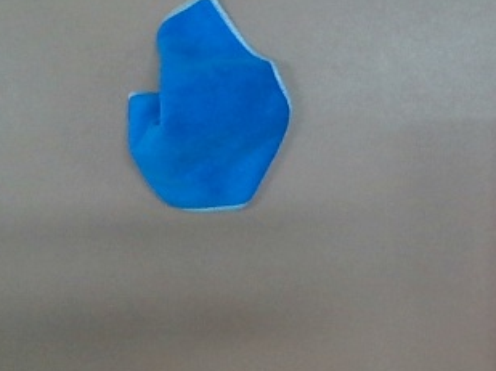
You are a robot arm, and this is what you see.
Question: What's the minimum gripper opening that fits around the blue cloth (centimetres)? Round it. Number only.
Answer: 12

Question: How far into the scene is the blue cloth, counting from the camera (centimetres)? Round it. Number only.
Answer: 59

Question: how long the blue cloth is (centimetres)? Round it. Number only.
Answer: 17

